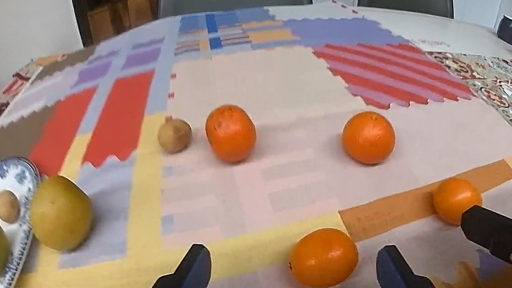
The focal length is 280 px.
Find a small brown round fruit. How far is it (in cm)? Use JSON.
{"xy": [174, 134], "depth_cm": 19.5}
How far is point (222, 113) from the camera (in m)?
0.182
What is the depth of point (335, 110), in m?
0.254
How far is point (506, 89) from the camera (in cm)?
34.4
